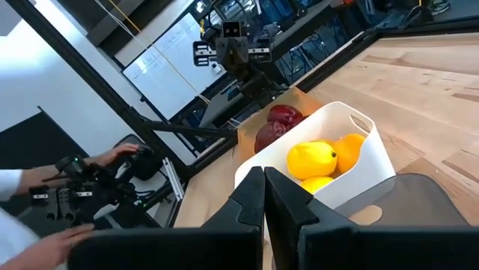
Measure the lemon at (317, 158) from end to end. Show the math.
Physical size: about 6.3 cm
Edges: (286, 163), (336, 156)
Apparent size = sqrt((336 - 286)^2 + (163 - 156)^2) = 50 px
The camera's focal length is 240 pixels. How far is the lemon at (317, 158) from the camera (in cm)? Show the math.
Distance from the camera = focal length * physical size / apparent size = 240 * 6.3 / 50 = 30.2 cm
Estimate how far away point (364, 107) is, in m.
0.462
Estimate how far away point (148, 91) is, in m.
3.501
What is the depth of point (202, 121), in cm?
119.2
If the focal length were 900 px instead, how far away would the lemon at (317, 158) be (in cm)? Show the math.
Distance from the camera = focal length * physical size / apparent size = 900 * 6.3 / 50 = 113.4 cm
